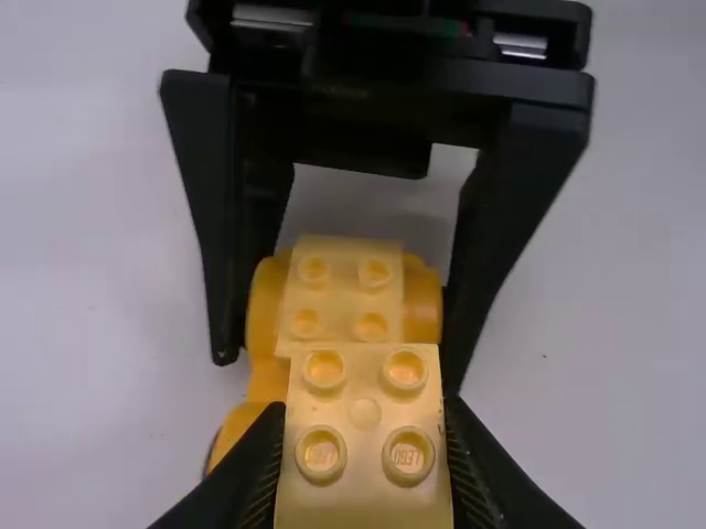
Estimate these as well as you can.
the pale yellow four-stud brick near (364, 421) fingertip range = 0.3 in
